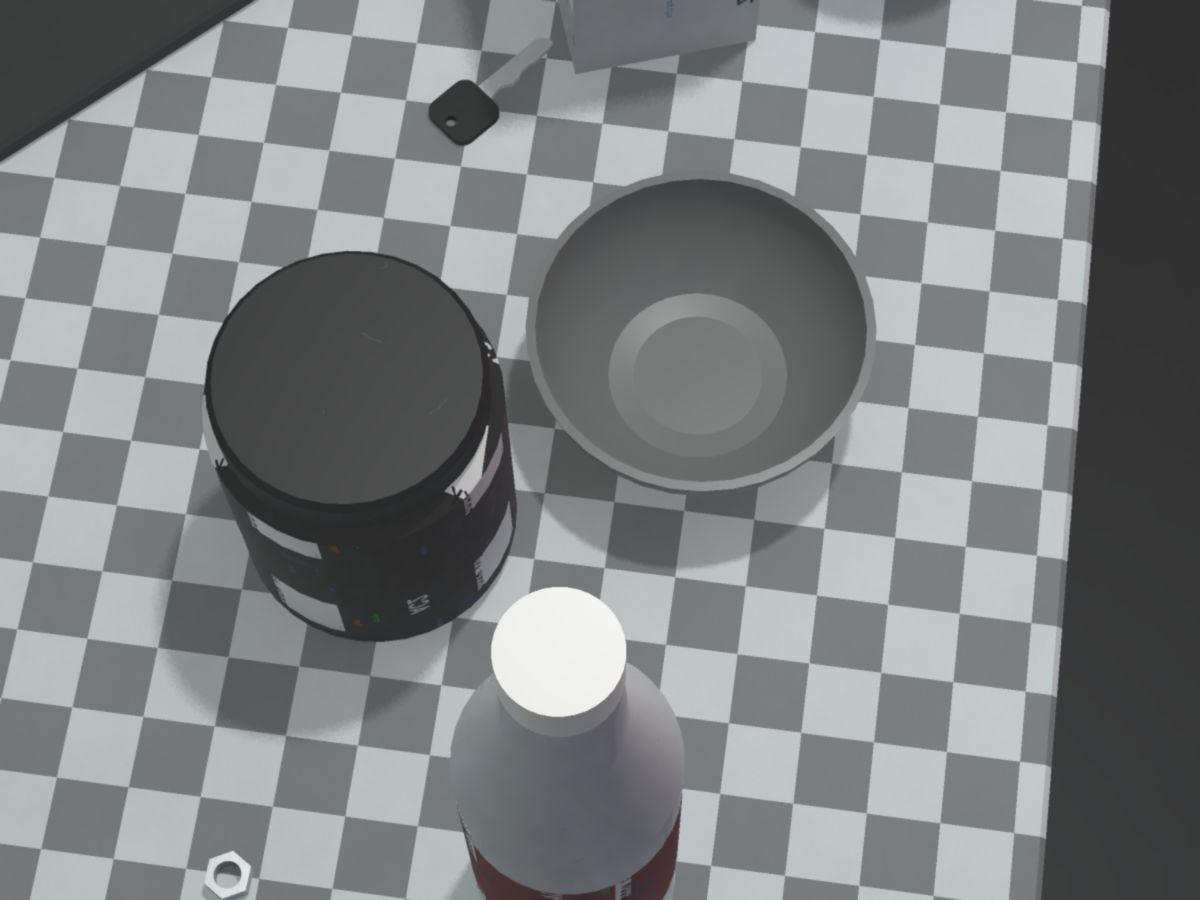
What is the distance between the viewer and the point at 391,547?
0.736 metres

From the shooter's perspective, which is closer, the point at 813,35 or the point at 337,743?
the point at 337,743

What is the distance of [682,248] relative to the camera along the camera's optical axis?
2.799 ft

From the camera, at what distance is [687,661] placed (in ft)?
2.681

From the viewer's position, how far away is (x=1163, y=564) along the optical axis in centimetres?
176.1

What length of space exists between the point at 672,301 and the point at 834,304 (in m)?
0.056

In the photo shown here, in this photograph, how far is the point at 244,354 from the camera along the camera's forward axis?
0.731 metres

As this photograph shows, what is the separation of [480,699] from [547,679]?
8.1 centimetres

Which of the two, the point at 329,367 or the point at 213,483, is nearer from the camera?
the point at 329,367

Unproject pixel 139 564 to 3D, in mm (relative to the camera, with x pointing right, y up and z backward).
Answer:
(-147, -37, -831)

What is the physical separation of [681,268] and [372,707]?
0.176m

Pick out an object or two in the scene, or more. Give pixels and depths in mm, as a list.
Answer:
- bottle (568, 761): 607 mm
- key (478, 100): 888 mm

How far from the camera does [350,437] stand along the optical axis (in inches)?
28.42

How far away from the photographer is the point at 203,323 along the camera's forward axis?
33.92 inches

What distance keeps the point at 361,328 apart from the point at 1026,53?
11.32 inches

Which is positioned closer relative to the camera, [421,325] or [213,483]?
[421,325]

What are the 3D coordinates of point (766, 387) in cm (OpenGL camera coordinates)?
(5.4, 2.0, -84.7)

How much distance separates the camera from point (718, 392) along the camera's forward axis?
2.777 feet
